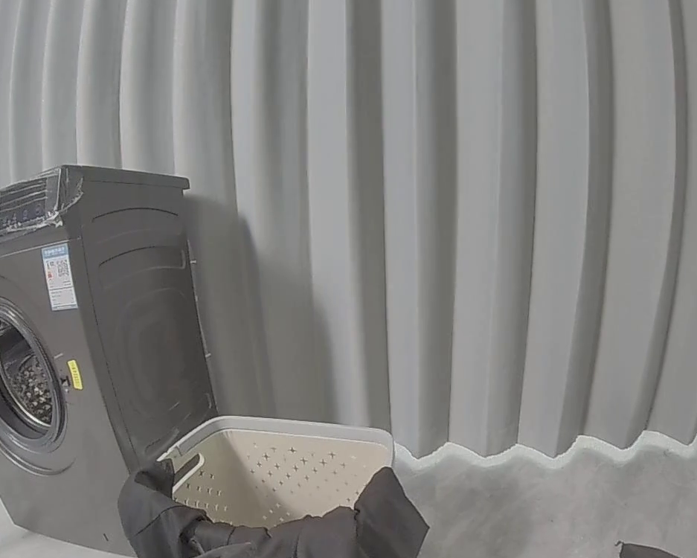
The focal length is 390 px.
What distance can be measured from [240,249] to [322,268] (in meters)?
0.259

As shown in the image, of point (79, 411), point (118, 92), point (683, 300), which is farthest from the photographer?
point (118, 92)

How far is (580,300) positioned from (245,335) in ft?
3.131

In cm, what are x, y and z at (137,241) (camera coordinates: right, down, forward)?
(-44.2, -8.9, 79.2)

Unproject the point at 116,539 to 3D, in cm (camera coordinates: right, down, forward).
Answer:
(-57.7, 56.7, 72.8)

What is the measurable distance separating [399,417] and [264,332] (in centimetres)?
45.6

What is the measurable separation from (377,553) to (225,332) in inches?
33.85

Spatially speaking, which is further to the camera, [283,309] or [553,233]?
[283,309]

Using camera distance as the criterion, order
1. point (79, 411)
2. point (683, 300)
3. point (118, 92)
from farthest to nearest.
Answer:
point (118, 92) → point (683, 300) → point (79, 411)

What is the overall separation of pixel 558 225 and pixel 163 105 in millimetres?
1163

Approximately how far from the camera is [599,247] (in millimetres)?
872

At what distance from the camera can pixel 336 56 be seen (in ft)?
3.075

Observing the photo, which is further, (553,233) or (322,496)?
(553,233)

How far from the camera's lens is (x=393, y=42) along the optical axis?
3.009 feet

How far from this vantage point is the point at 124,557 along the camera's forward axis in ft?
2.432

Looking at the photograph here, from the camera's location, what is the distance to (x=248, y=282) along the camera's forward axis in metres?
1.162

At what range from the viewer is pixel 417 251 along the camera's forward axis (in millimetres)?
954

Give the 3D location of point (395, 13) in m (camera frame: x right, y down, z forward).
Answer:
(0.089, -0.670, 0.896)

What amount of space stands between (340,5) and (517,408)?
3.862ft

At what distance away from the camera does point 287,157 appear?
104.6 cm

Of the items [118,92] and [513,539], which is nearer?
[513,539]

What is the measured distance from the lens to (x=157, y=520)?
1.481ft

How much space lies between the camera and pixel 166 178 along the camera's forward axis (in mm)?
909
